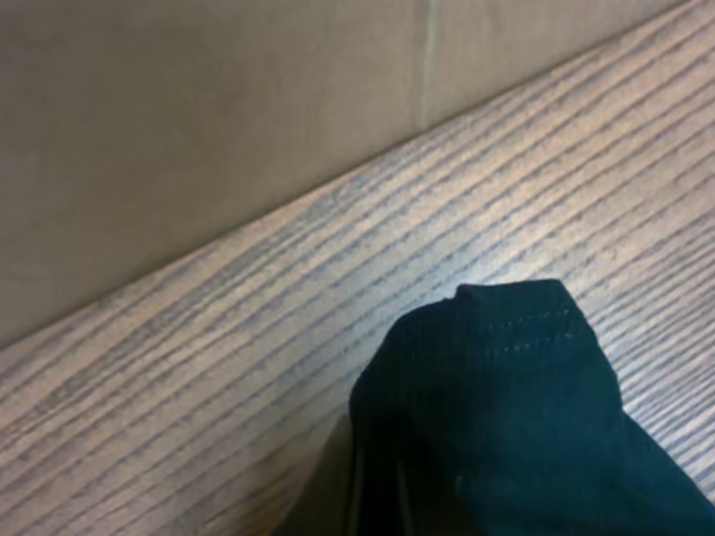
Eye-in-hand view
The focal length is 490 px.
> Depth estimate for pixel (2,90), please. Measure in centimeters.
10.0 centimeters
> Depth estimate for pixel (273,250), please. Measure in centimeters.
17.3 centimeters
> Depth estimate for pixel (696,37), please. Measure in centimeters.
18.5 centimeters
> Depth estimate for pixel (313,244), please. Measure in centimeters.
17.2 centimeters
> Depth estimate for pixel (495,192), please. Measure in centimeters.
17.1 centimeters
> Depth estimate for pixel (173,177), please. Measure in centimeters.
14.4 centimeters
